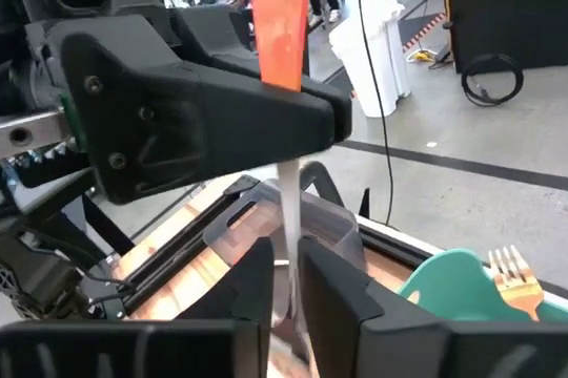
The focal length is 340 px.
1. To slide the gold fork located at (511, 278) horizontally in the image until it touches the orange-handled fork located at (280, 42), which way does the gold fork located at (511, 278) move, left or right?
left
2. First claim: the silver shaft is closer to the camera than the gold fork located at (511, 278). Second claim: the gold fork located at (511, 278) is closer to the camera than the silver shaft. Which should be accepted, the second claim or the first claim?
the first claim
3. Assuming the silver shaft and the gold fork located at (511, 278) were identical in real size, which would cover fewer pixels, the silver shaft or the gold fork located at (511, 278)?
the gold fork
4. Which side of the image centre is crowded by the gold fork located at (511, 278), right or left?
right
